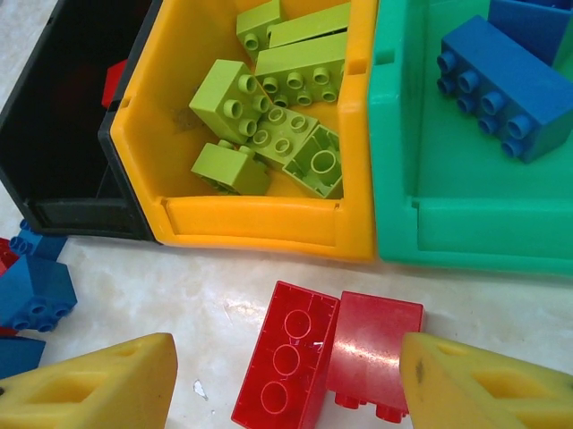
Point (128, 290) is how far from point (31, 307) (inches)? Leave out the unit.
2.4

Distance of point (22, 48) relative to point (434, 383) (inches)? Leave out the unit.
23.9

From this vantage point, how far off is point (434, 383) (inches)? Leave out the unit.
2.9

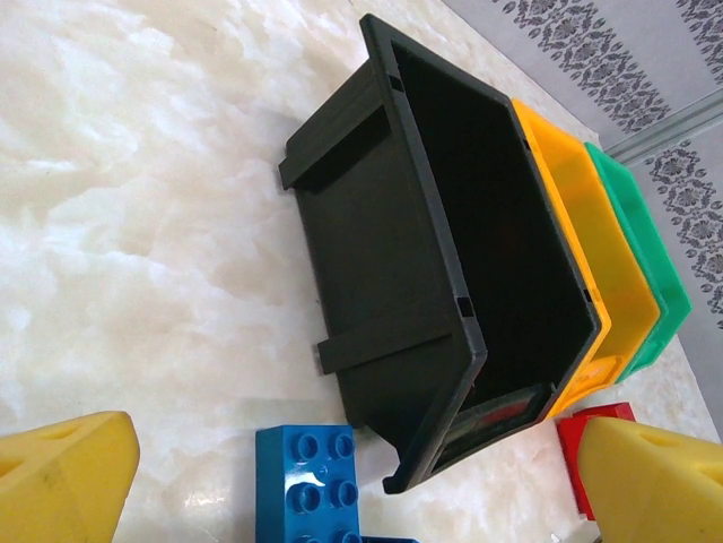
Point (586, 324) is how far from point (322, 362) (inches)? Leave out the unit.
5.1

Distance of point (286, 333) relative to point (334, 293) (inches)? Leave out the unit.
1.1

From this vantage point, how far off is point (286, 333) (inches)? Leave out the unit.
7.5

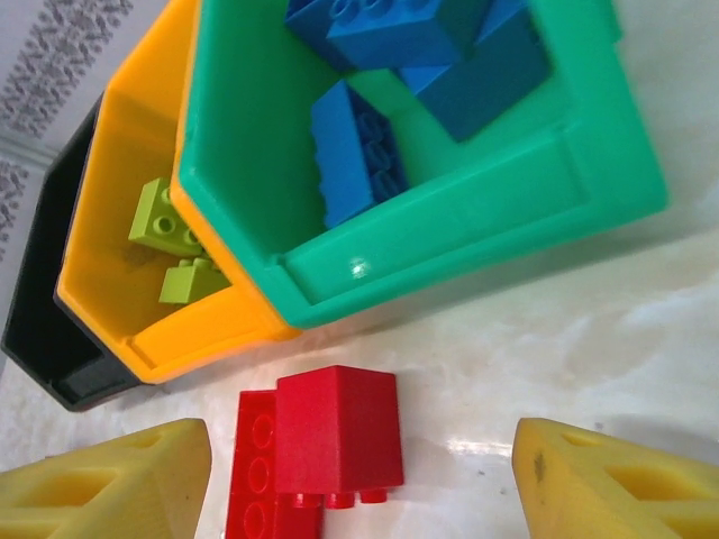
Point (119, 476) is how far from point (14, 376) (inches)? Leave out the unit.
26.4

Distance of point (158, 329) relative to point (572, 66) (inches)? Leave out the unit.
7.5

From this vantage point, how far off is point (142, 100) (inches)? Leave out the unit.
10.3

